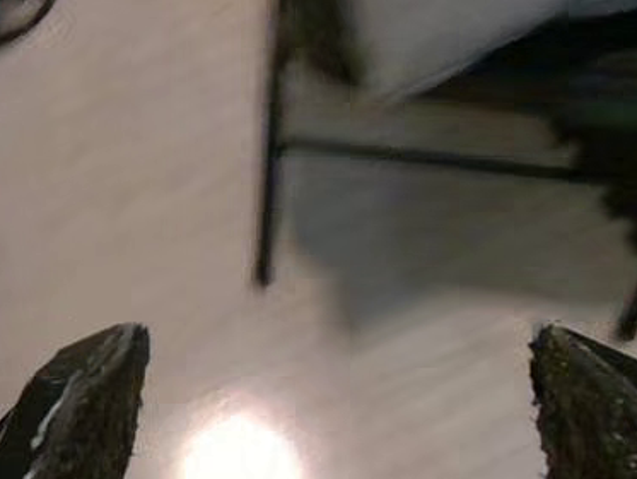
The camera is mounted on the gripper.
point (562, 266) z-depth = 91.7 centimeters
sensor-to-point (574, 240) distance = 93.2 centimeters
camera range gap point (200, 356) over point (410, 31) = 43.8 centimeters
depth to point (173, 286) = 82.0 centimeters
